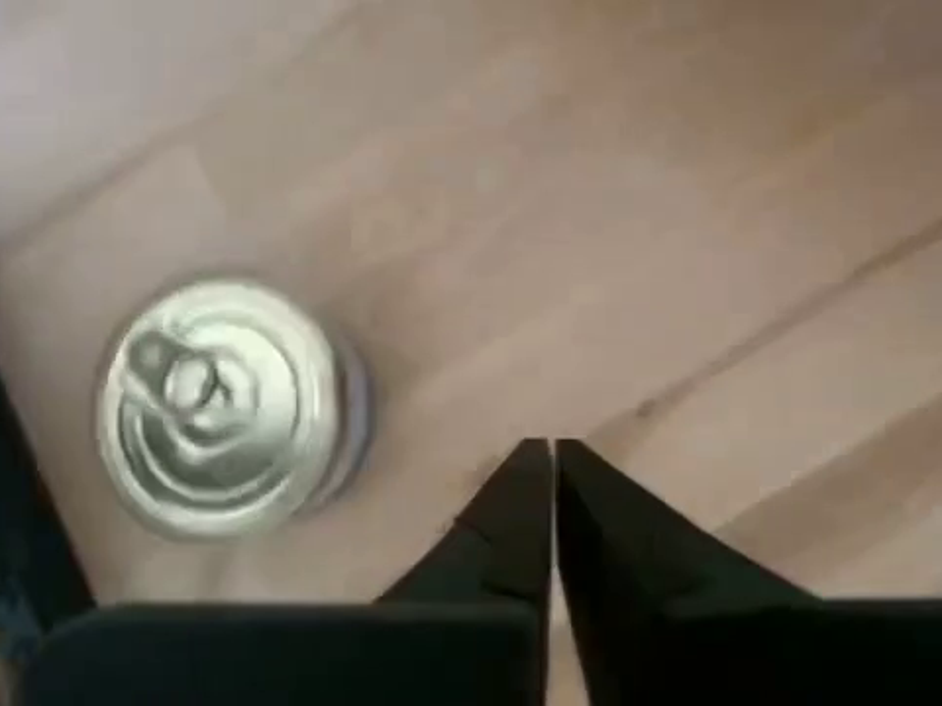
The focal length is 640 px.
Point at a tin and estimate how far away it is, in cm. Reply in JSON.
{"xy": [222, 408], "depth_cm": 22.0}
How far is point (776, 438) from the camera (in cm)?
21.6
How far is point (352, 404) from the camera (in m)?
0.229
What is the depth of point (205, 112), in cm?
27.9
